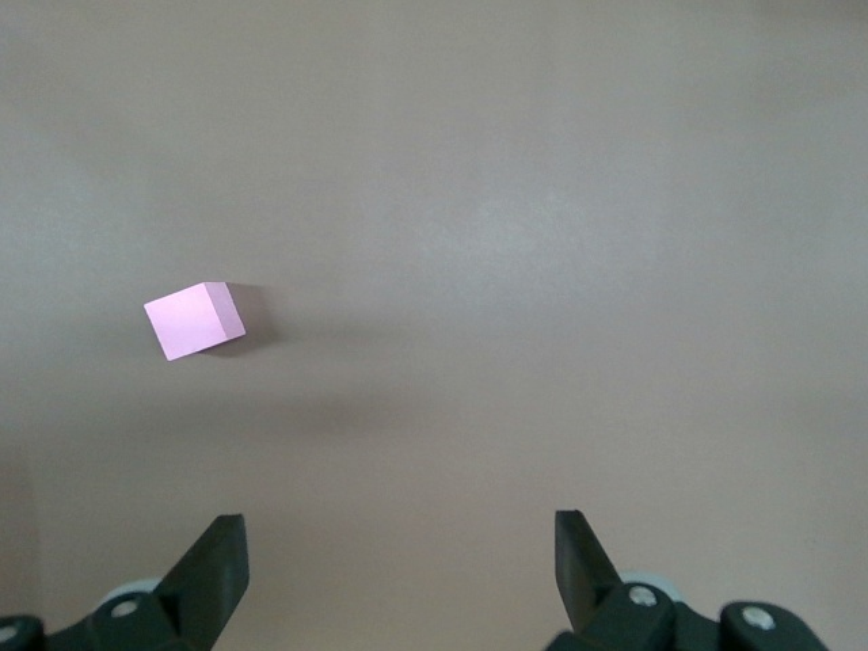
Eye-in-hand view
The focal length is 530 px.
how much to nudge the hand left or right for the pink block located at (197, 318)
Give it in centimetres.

21.4 centimetres to the left

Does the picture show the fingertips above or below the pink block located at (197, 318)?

below

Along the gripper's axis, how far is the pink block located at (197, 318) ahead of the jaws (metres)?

0.340 metres

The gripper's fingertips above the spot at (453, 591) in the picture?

yes

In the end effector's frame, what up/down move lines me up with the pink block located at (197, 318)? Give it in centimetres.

3.0 centimetres up

